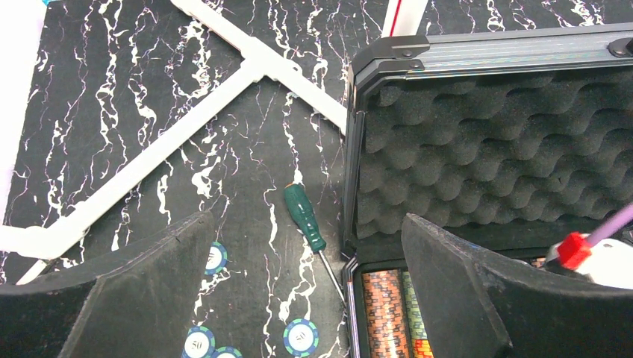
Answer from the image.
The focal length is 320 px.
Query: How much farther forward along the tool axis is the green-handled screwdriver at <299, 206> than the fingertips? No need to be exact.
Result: About 14 cm
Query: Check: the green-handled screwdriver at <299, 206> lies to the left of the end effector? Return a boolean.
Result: True
